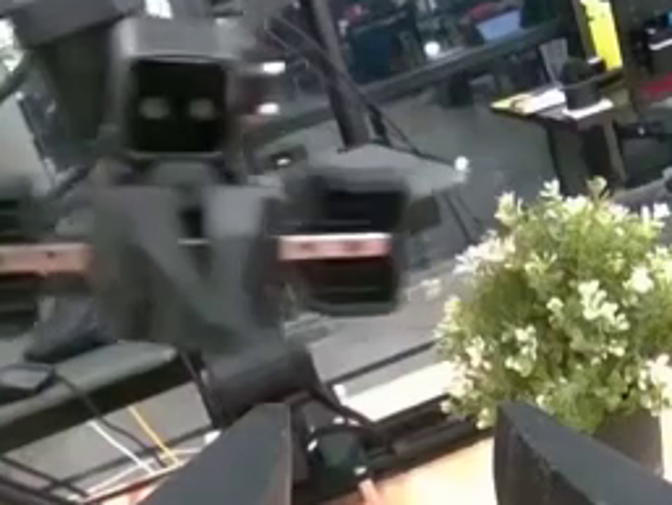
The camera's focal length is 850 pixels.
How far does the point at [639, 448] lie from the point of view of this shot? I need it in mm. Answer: 569 mm
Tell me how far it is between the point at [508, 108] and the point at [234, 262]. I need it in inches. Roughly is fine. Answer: 101 in
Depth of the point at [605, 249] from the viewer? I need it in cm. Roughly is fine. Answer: 53 cm
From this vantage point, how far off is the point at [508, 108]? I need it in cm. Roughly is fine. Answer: 277 cm
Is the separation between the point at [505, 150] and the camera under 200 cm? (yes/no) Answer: No
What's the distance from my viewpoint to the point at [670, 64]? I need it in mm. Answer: 2277 mm
